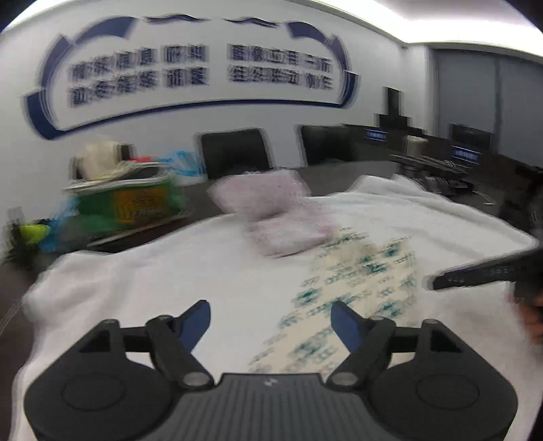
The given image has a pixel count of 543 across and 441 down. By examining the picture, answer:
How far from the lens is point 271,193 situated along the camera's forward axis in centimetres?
48.6

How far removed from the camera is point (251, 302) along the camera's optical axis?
0.332 m

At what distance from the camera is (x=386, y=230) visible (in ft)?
1.657

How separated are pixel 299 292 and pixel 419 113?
463.6 cm

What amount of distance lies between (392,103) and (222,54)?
2827 millimetres

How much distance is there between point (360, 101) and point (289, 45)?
1366 millimetres

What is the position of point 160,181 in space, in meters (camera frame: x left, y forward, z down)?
(0.261, 0.539, -0.150)

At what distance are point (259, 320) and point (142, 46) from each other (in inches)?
105.00

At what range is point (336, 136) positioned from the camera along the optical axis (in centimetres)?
173.8

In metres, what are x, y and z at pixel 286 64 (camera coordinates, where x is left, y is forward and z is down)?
(-0.178, 2.378, -2.091)

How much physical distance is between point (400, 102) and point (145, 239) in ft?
14.767

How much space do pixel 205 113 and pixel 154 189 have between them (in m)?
2.095

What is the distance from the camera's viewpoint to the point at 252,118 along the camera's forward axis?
8.169ft

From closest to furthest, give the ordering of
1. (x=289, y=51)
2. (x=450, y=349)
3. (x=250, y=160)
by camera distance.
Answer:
(x=450, y=349) → (x=250, y=160) → (x=289, y=51)

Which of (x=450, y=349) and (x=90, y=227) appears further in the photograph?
(x=90, y=227)

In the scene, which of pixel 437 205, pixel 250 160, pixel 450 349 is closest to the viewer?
pixel 450 349

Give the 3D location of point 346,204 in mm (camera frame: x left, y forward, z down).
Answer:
(-199, 644, -108)

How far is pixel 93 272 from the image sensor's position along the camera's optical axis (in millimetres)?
342

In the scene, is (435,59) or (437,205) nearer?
(437,205)

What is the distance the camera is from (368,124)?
330.9cm

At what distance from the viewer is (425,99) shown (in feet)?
10.613

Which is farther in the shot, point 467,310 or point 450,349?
point 467,310

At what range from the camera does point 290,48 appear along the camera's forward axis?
2295mm
